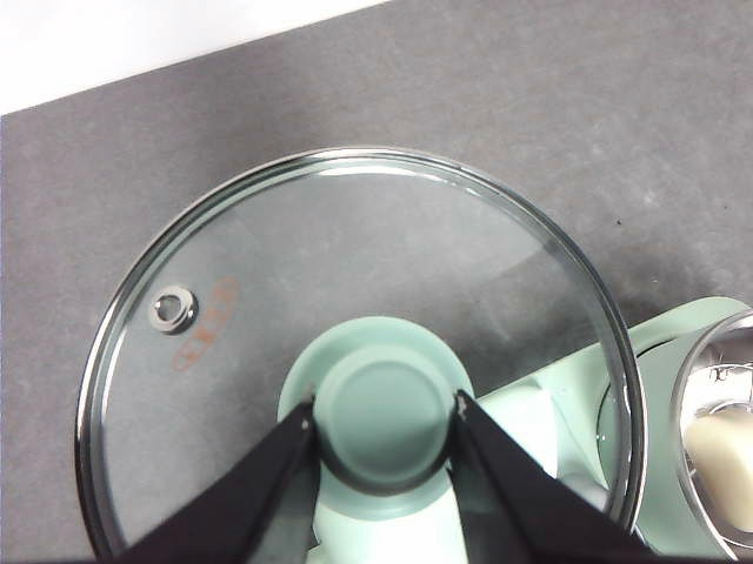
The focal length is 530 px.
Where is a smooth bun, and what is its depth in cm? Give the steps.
Pixel: (720, 452)
Edge pixels: (718, 413), (718, 515)
Size in the image = 515 - 413 = 102 px
Real size ≈ 5.7 cm
Distance = focal length × real size / size in the image = 530 × 5.7 / 102 = 29.6 cm
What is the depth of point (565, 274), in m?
0.164
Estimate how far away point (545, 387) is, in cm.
36.3
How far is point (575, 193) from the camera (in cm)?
47.5
